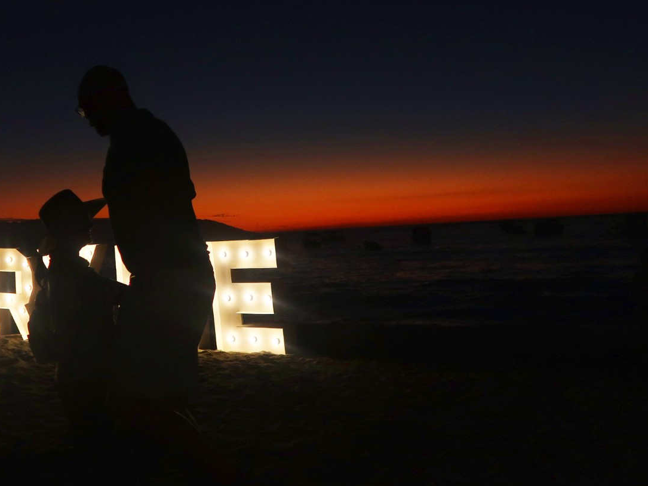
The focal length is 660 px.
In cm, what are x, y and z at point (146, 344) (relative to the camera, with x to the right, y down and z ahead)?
(-72, 42, 264)

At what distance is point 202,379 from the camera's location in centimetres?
620

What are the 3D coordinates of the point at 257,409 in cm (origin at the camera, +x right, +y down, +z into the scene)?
(-52, 129, 515)

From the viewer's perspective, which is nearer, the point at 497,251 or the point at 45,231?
the point at 45,231

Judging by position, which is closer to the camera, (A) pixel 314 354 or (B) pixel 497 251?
(A) pixel 314 354

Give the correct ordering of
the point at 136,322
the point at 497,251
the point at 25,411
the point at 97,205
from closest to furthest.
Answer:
the point at 136,322
the point at 97,205
the point at 25,411
the point at 497,251

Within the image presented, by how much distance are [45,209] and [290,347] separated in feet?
14.0

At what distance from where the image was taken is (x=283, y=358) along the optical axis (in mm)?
7294

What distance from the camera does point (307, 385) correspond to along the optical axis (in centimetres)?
599

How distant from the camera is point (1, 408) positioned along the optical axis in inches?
197

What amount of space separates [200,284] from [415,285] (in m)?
26.4

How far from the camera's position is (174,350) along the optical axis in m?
2.70

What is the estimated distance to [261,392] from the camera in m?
5.72

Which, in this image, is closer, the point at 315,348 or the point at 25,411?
the point at 25,411

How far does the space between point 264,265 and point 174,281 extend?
4.66 metres

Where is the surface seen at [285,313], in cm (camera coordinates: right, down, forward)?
(-121, 221, 2081)

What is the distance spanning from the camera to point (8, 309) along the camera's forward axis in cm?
802

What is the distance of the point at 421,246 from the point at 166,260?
62.3m

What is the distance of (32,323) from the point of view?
4137 millimetres

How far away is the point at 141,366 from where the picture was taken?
8.68ft

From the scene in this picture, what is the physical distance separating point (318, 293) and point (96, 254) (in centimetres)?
1976

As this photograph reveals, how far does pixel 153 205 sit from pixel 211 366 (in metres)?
4.39

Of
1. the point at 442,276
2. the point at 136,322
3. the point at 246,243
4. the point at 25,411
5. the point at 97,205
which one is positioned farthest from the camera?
the point at 442,276
